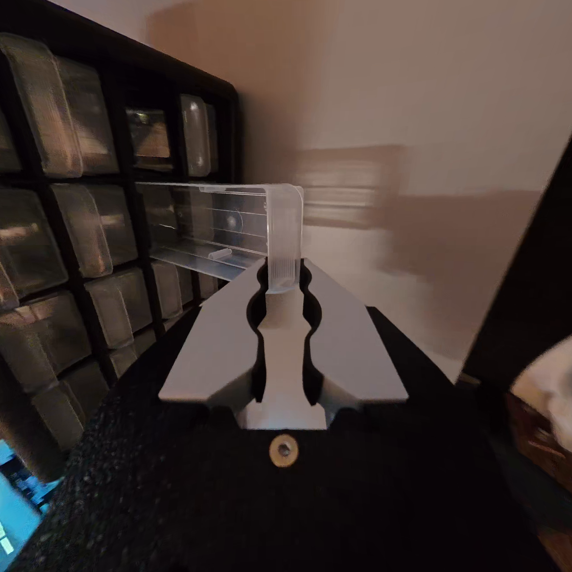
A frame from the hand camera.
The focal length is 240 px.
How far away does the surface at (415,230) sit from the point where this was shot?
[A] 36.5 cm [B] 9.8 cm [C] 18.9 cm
C

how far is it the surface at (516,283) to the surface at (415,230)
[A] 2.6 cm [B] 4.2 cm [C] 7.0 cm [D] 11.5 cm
D

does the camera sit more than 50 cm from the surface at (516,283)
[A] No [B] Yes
A

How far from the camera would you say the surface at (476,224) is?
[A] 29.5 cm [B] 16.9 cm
B

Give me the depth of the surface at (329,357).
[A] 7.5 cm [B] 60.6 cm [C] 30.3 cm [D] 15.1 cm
A

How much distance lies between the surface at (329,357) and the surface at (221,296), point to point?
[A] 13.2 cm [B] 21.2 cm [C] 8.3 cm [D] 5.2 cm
D

